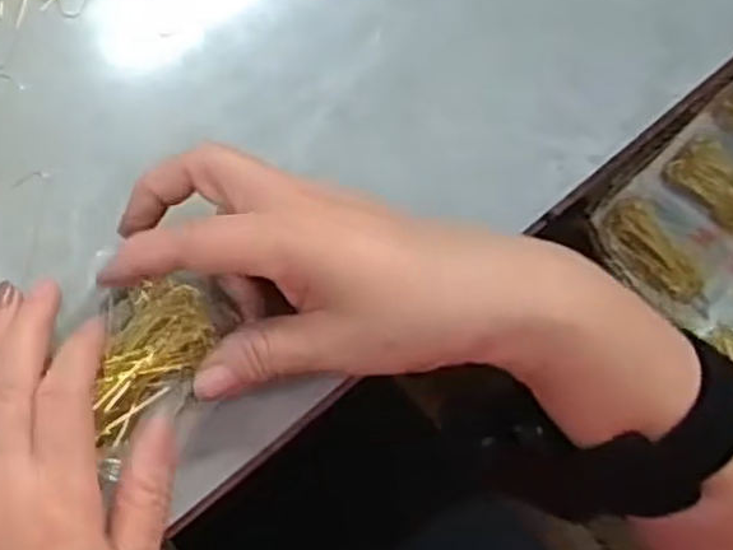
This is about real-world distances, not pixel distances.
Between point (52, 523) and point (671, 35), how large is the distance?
1.143 feet

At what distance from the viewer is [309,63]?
39.0cm

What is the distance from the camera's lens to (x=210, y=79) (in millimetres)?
375

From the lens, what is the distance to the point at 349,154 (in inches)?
14.99

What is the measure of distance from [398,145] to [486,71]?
56 millimetres

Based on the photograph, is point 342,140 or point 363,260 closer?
point 363,260

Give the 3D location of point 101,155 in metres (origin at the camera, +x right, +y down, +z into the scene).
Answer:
(-0.116, -0.052, 0.353)

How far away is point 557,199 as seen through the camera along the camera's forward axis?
40.0 centimetres

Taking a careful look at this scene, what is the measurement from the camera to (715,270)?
696 mm

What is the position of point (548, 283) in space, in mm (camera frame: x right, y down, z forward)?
(56, 1, 303)

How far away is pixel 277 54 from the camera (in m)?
0.387

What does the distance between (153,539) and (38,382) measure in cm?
6.5

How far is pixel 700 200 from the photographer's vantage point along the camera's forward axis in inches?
27.32

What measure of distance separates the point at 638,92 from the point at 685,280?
269 millimetres

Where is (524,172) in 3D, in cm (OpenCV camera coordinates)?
(6.5, -4.7, 39.7)

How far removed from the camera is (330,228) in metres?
0.291

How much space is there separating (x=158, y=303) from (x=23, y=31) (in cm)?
14.8

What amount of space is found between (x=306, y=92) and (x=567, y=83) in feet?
0.401

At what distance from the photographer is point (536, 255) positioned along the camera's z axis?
31.1cm
